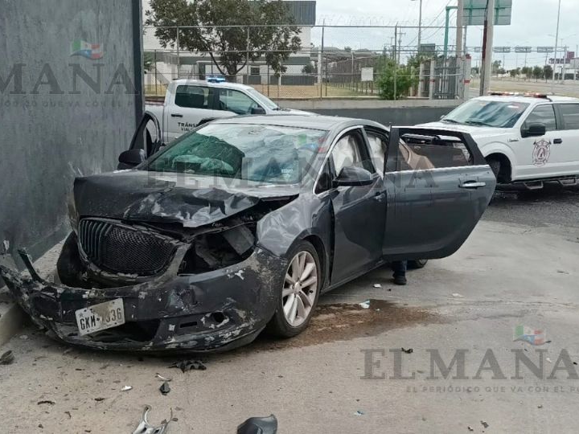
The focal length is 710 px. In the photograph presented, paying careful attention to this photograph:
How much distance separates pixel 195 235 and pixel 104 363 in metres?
1.07

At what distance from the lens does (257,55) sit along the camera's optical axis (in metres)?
24.3

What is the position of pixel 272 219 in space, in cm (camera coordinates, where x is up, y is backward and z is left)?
(-2, -508, 12)

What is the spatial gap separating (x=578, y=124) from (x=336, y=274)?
29.2ft

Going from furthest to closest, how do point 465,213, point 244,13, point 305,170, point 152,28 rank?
point 244,13 > point 152,28 > point 465,213 > point 305,170

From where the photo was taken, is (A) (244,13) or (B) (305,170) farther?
(A) (244,13)

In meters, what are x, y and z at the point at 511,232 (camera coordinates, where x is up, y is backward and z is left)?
(-0.23, -10.25, -3.21)

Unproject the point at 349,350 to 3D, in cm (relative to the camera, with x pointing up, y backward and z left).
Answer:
(-99, -526, -44)

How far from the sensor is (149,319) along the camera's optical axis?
15.1 ft

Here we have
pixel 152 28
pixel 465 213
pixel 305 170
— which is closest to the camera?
pixel 305 170

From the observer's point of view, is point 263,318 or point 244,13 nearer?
point 263,318

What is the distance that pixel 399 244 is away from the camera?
21.5 ft

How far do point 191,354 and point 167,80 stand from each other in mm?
20228

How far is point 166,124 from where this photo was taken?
52.1 ft

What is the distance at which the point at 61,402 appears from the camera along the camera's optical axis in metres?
4.22

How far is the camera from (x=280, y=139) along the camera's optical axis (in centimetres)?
616

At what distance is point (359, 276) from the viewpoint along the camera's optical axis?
651 cm

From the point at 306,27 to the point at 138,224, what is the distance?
838 inches

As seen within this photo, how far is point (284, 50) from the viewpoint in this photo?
23.6 meters

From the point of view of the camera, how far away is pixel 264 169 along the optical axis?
580cm

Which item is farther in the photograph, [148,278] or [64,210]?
[64,210]

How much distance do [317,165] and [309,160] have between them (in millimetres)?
88

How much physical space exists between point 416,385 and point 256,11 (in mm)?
28761
